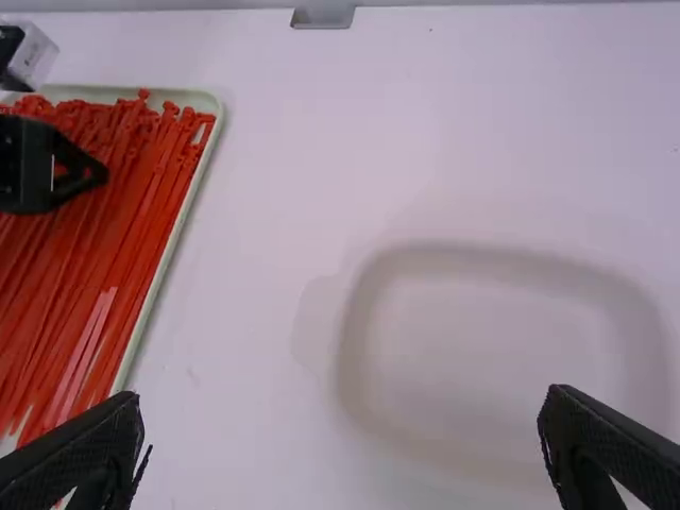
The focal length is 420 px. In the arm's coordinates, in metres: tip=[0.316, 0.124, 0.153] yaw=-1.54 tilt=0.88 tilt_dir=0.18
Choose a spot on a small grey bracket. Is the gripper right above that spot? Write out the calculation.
Small grey bracket: at (322, 16)
Where the gripper would land: (395, 430)
Gap right in the picture: about -0.054 m
Gap up in the picture: about 0.396 m
Picture right, in the arm's axes = (cos(yaw), sin(yaw)) = (cos(-1.54), sin(-1.54)) = (0.031, -1.000)
Picture up, in the arm's axes = (-sin(yaw), cos(yaw)) = (1.000, 0.031)
Move = gap right * picture right + gap up * picture up = -0.054 * (0.031, -1.000) + 0.396 * (1.000, 0.031) = (0.394, 0.066) m
Target = tip + move = (0.316, 0.124) + (0.394, 0.066) = (0.710, 0.190) m
Length of the move = sqrt(0.394^2 + 0.066^2) = 0.399 m
Lined up (within 0.02 m)? 0.399 >= 0.02, so no
